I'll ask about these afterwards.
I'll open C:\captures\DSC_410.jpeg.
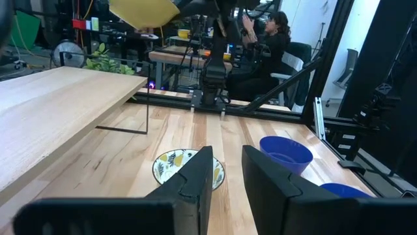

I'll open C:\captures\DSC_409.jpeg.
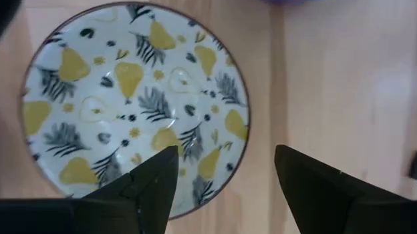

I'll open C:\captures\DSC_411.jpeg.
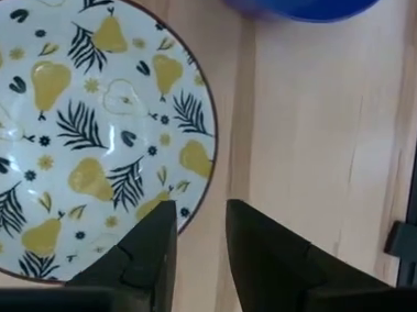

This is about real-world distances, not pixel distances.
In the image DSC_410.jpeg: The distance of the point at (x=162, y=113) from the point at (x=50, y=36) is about 442.3 cm.
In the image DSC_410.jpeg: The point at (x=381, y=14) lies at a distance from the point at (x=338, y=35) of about 247.6 cm.
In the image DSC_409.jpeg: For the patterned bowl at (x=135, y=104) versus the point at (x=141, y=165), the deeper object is the patterned bowl at (x=135, y=104).
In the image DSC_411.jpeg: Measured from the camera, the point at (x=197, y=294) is 22.6 cm away.
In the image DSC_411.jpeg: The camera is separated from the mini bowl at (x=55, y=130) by 18.2 cm.
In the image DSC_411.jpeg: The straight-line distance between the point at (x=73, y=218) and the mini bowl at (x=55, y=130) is 4.8 cm.
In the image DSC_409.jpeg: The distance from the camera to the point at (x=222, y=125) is 14.4 cm.
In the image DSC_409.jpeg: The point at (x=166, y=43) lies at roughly 13.8 cm from the camera.
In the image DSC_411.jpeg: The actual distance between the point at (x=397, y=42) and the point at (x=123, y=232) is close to 22.1 cm.
